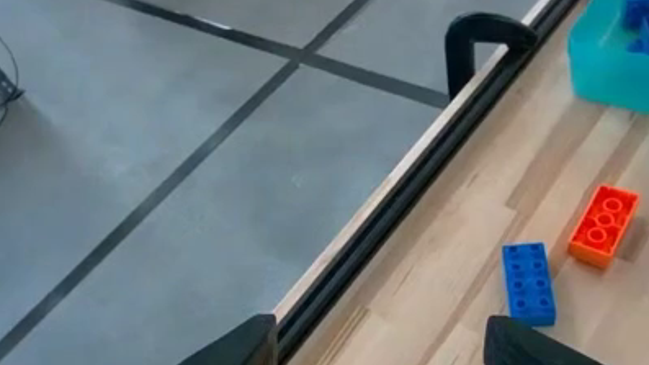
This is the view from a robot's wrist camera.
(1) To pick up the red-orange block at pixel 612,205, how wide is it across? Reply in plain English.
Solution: The physical width of the red-orange block at pixel 612,205 comes out to 3.2 cm.
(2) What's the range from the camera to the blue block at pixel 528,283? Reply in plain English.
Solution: The blue block at pixel 528,283 appears at a camera distance of 39.4 cm.
